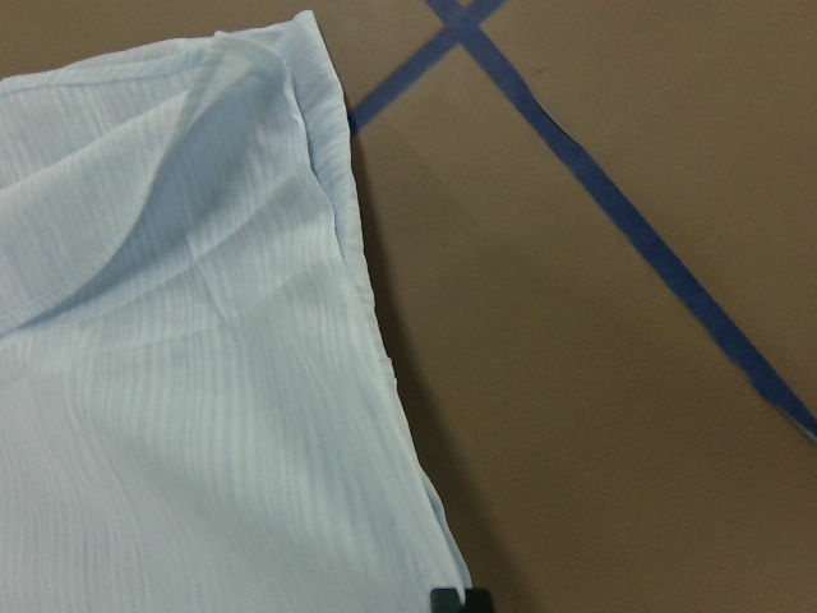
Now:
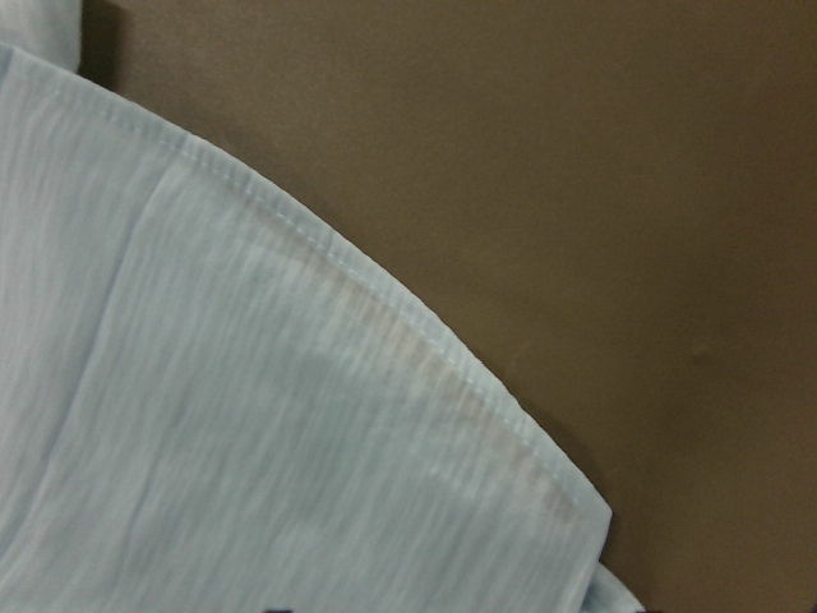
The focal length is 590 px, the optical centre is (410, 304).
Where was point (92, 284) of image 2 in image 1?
out of view
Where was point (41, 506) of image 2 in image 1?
out of view
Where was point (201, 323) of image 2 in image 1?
out of view
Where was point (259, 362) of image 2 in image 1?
out of view
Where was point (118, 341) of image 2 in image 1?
out of view
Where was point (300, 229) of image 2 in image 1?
out of view
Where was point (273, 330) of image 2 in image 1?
out of view
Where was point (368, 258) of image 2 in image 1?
out of view
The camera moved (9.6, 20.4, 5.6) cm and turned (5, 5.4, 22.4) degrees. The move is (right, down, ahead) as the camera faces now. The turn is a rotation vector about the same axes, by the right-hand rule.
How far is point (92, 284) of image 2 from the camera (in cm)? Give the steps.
Same point in image 1: out of view, so can't triangulate
Depth by eye ≈ 17.5 cm
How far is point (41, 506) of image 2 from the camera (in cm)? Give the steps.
Same point in image 1: out of view, so can't triangulate
Depth by eye ≈ 17.3 cm
